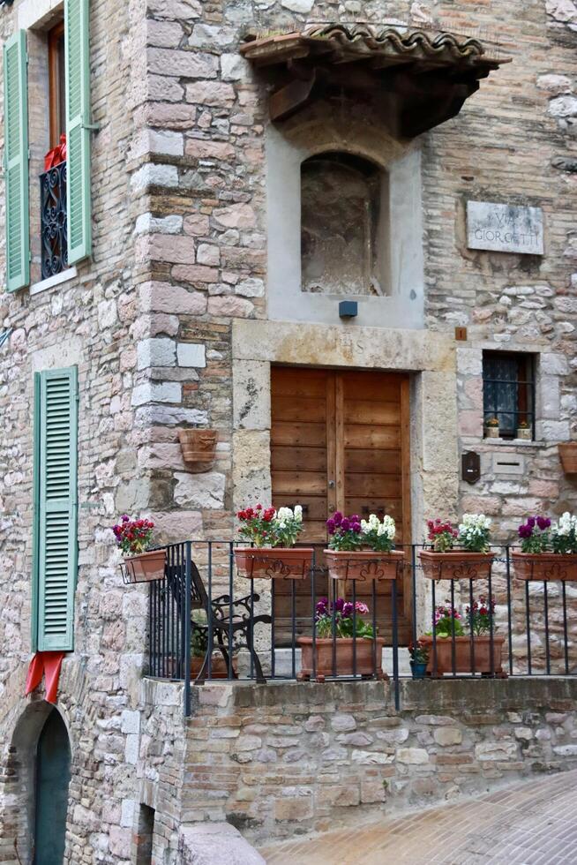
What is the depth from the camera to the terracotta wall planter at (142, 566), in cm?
1004.7
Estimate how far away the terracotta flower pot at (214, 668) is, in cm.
1037.5
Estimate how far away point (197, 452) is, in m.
10.59
